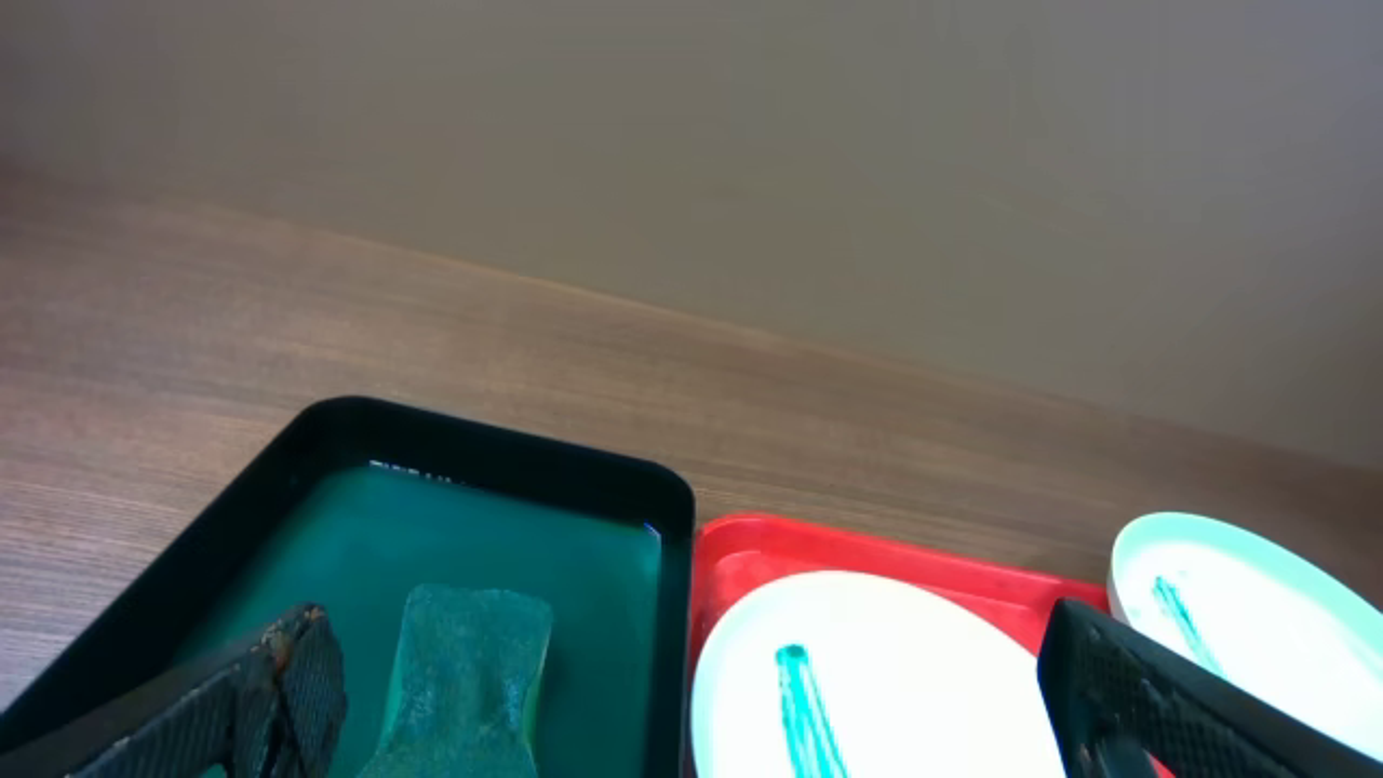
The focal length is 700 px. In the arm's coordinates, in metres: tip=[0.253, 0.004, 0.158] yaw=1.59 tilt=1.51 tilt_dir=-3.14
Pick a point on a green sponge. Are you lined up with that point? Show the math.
Green sponge: pixel (472, 640)
Going straight down, the gripper lands: below the image
Gap right in the image ≈ -0.046 m
Gap up in the image ≈ 0.105 m
Image right, in the arm's axes = (cos(yaw), sin(yaw)) = (cos(1.59), sin(1.59)) = (-0.019, 1.000)
Image up, in the arm's axes = (-sin(yaw), cos(yaw)) = (-1.000, -0.019)
Move = gap right × image right + gap up × image up = -0.046 × (-0.019, 1.000) + 0.105 × (-1.000, -0.019) = (-0.104, -0.048) m
Target = tip + move = (0.253, 0.004) + (-0.104, -0.048) = (0.149, -0.044) m
Length of the move = √((-0.104)² + (-0.048)²) = 0.115 m
Lined up (within 0.02 m)? 0.115 ≥ 0.02, so no
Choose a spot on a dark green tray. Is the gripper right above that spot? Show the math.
Dark green tray: pixel (396, 498)
Going straight down, the gripper lands: below the image
Gap right in the image ≈ -0.105 m
Gap up in the image ≈ 0.198 m
Image right, in the arm's axes = (cos(yaw), sin(yaw)) = (cos(1.59), sin(1.59)) = (-0.019, 1.000)
Image up, in the arm's axes = (-sin(yaw), cos(yaw)) = (-1.000, -0.019)
Move = gap right × image right + gap up × image up = -0.105 × (-0.019, 1.000) + 0.198 × (-1.000, -0.019) = (-0.196, -0.109) m
Target = tip + move = (0.253, 0.004) + (-0.196, -0.109) = (0.057, -0.105) m
Length of the move = √((-0.196)² + (-0.109)²) = 0.224 m
Lined up (within 0.02 m)? 0.224 ≥ 0.02, so no
